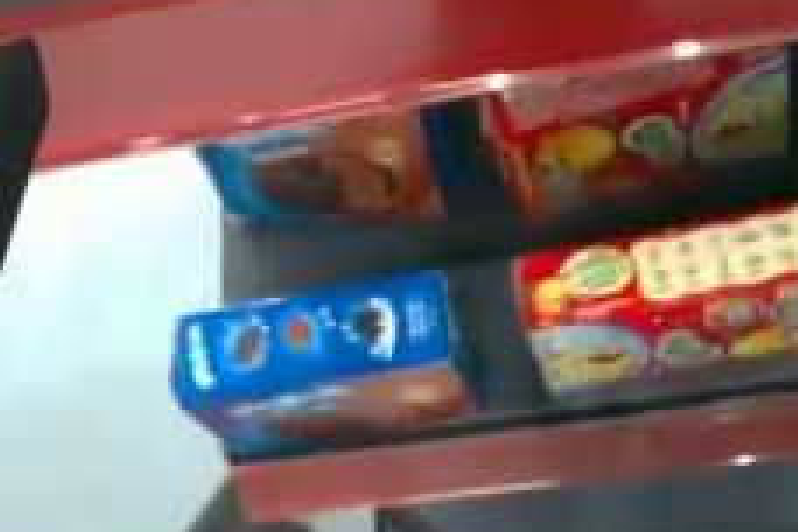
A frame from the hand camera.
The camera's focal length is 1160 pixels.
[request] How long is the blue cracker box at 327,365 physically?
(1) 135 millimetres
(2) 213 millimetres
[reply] (1)
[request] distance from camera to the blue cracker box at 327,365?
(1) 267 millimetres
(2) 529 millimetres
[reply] (2)
